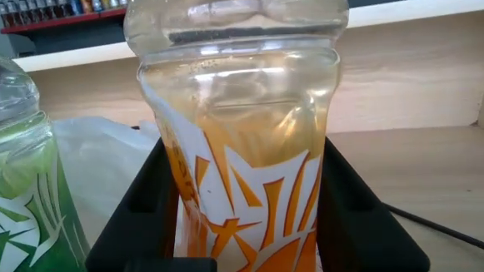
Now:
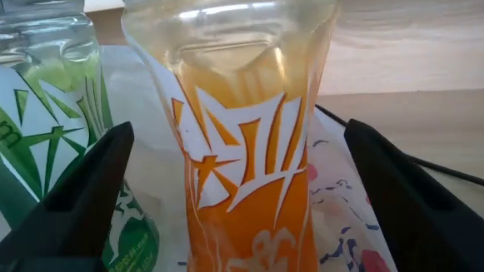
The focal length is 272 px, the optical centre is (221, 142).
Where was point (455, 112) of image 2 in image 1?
[430, 152]
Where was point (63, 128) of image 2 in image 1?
[10, 233]
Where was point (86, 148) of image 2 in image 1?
[37, 247]
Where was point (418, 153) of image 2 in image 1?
[395, 199]
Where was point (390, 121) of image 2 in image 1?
[368, 163]
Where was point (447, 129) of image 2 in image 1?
[423, 171]
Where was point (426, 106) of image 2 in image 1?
[402, 145]
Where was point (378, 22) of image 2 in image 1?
[351, 66]
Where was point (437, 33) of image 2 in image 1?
[407, 76]
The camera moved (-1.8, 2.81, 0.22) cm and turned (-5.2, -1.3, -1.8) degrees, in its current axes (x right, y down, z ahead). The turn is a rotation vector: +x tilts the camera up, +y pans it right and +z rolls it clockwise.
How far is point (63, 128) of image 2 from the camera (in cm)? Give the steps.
Match in image 1: (10, 233)
Lens distortion: small
Corrected for the turn = (10, 233) rotated by (5.2, 1.3, 1.8) degrees = (22, 199)
Disparity in y = 199 − 128 = 71 px
Pixels from centre = 199 − 142 = 57 px
Depth = (focal length × move down − pixels from centre × move ahead) ÷ disparity = (272 × 2.81 − 57 × 0.22) ÷ 71 = (764.32 − 12.54) ÷ 71 = 751.78 ÷ 71 = 10.6 cm
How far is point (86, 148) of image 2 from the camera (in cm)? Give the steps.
Match in image 1: (37, 247)
Lens distortion: small
Corrected for the turn = (37, 247) rotated by (5.2, 1.3, 1.8) degrees = (48, 213)
Disparity in y = 213 − 148 = 65 px
Pixels from centre = 213 − 142 = 71 px
Depth = (focal length × move down − pixels from centre × move ahead) ÷ disparity = (272 × 2.81 − 71 × 0.22) ÷ 65 = (764.32 − 15.62) ÷ 65 = 748.7 ÷ 65 = 11.5 cm
